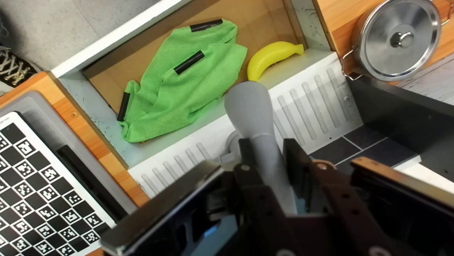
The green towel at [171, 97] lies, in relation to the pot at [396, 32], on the left side of it in the image.
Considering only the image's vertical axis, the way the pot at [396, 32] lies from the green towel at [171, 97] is up.
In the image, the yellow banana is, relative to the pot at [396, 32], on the left.
